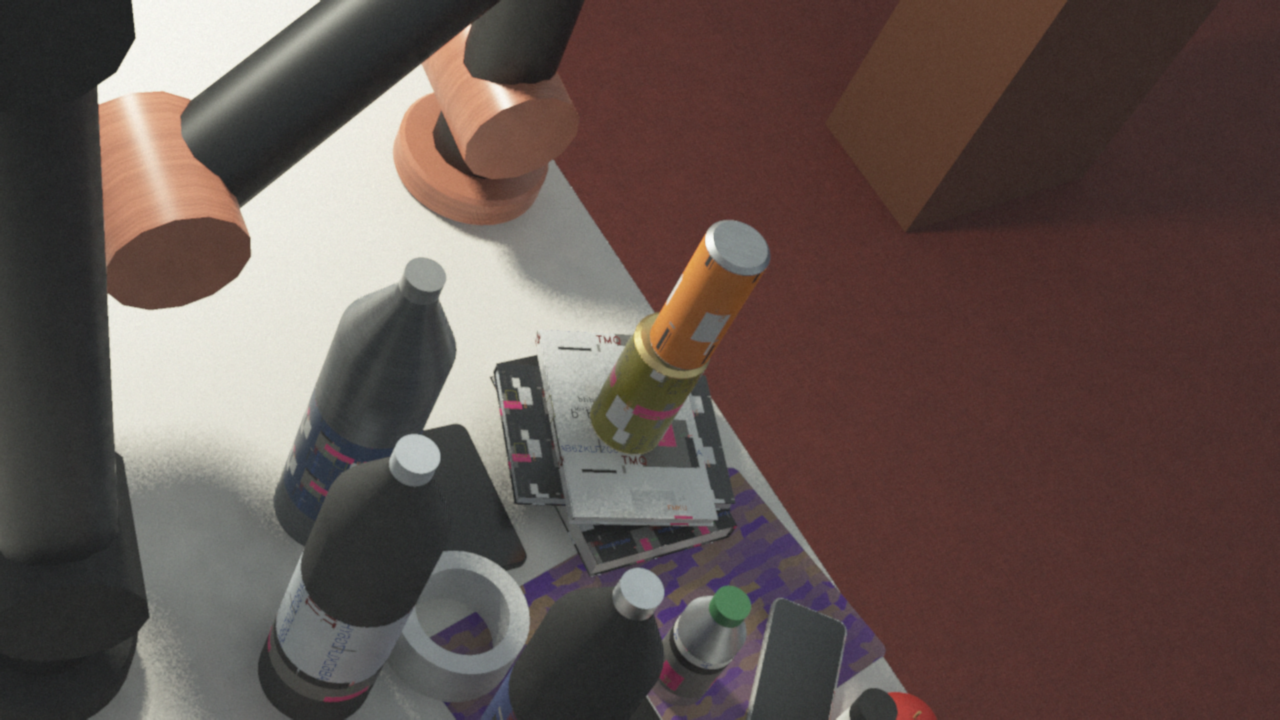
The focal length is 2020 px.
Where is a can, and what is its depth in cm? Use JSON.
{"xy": [709, 294], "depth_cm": 154.3}
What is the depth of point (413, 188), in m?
1.847
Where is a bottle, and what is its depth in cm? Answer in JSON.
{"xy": [356, 584], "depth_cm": 135.7}
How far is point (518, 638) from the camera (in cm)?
156.2
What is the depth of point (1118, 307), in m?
3.215
